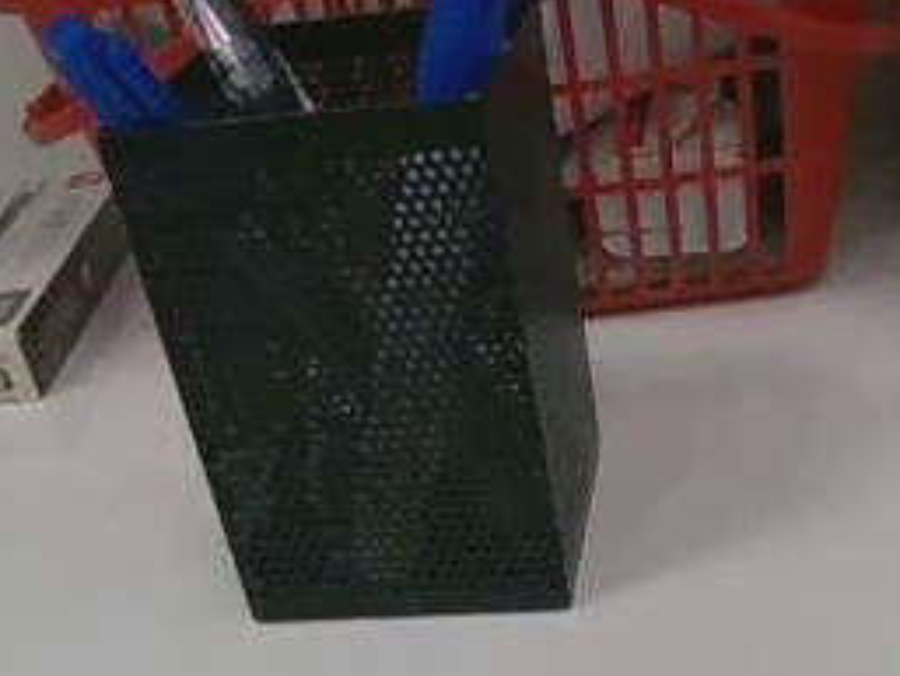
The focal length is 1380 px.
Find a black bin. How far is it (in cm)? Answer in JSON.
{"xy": [358, 267], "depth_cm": 23.8}
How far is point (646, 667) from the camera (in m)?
0.263
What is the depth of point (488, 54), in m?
0.228
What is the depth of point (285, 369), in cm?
25.2
